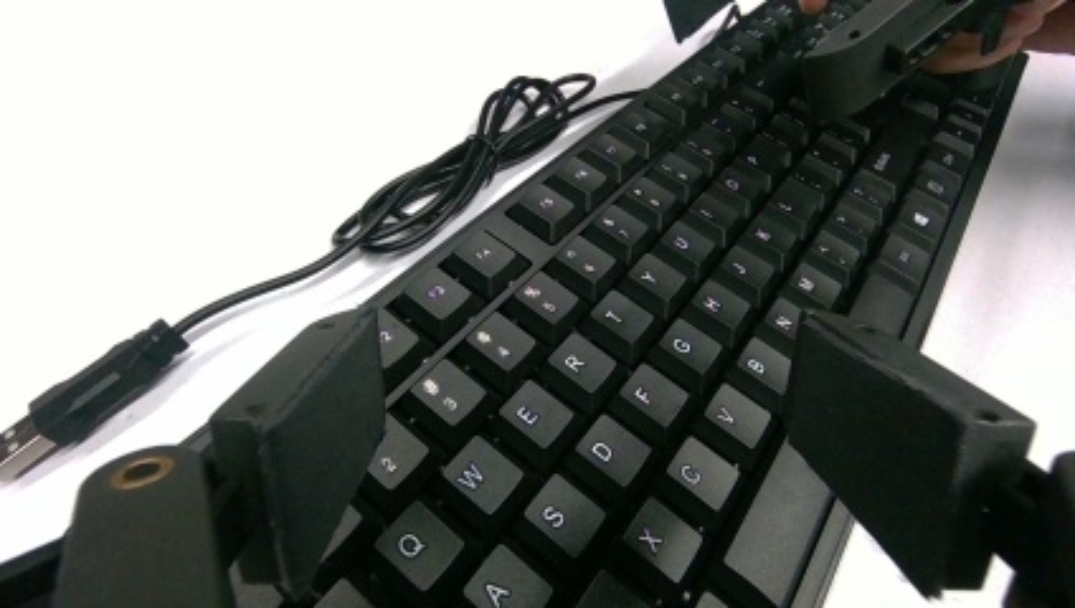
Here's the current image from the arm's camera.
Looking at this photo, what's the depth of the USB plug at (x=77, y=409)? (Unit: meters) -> Approx. 0.13 m
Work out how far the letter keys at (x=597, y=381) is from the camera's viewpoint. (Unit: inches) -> Approx. 5 in
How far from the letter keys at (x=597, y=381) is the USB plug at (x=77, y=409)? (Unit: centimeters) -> Approx. 12 cm
